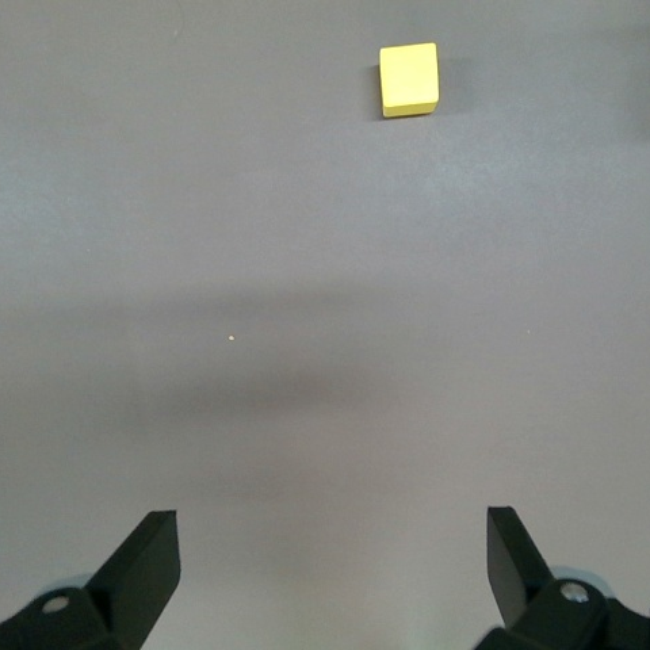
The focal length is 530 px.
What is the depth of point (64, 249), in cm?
54.2
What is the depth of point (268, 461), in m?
0.582
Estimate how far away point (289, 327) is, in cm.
55.0
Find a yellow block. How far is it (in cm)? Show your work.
Pixel: (408, 67)
Opposite edges: (380, 82), (437, 78)
Size in the image = sqrt((437 - 380)^2 + (82 - 78)^2) = 57 px
Physical size ≈ 5.0 cm
Depth = focal length * physical size / size in the image = 530 * 5.0 / 57 = 46.5 cm
